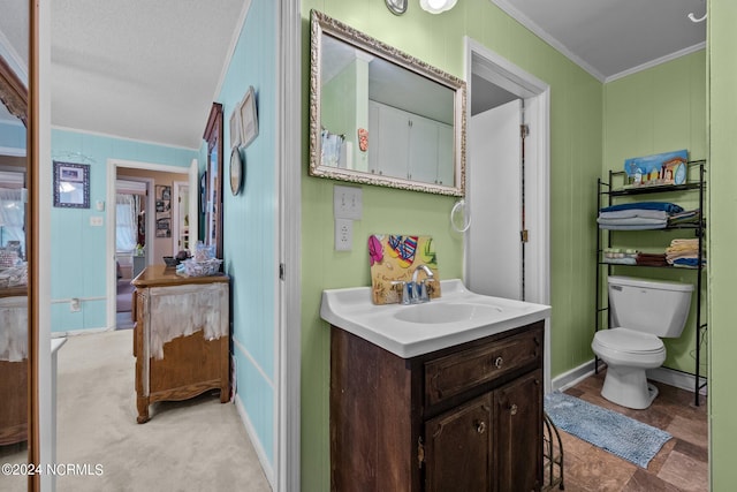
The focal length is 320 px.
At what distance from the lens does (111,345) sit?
344cm

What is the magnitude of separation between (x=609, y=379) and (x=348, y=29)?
267cm

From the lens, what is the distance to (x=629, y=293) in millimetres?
2385

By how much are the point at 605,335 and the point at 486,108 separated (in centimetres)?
230

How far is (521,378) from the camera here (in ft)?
3.89

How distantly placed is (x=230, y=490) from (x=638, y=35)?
11.9ft

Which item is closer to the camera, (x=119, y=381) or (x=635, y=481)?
(x=635, y=481)

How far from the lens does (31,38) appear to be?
2.21 feet

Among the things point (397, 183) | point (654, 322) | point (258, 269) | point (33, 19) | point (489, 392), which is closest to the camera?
point (33, 19)

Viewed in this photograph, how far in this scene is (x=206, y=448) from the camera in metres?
1.72

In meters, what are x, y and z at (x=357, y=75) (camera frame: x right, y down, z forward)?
(-0.05, -0.72, 1.33)

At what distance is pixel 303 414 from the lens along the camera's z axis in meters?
1.22

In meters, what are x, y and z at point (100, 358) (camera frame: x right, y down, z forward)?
(-2.56, 1.08, 3.02)

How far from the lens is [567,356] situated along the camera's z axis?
241cm

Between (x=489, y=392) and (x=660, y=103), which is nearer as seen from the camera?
(x=489, y=392)

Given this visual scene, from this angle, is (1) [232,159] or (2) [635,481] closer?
(2) [635,481]

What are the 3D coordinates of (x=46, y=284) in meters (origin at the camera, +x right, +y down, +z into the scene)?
(-0.73, 0.09, 0.71)

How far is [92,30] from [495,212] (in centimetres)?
300

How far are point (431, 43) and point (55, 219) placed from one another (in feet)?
14.8

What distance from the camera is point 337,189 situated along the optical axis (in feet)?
4.23

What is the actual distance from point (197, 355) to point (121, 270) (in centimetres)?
610

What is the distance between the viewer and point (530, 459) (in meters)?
1.22

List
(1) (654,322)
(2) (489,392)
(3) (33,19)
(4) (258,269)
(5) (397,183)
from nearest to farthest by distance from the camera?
1. (3) (33,19)
2. (2) (489,392)
3. (5) (397,183)
4. (4) (258,269)
5. (1) (654,322)
